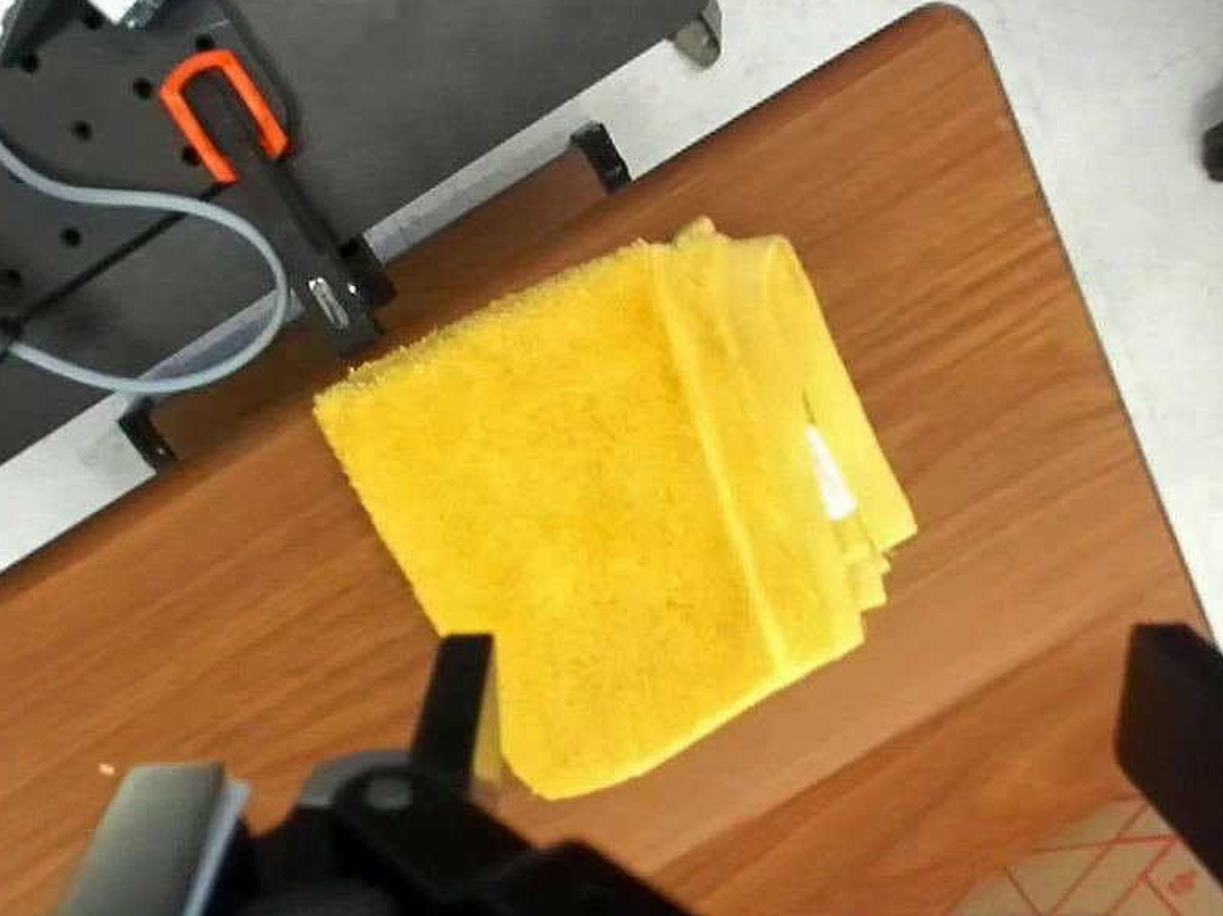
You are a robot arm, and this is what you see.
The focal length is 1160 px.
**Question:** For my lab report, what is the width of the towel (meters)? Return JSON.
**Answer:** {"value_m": 0.175}

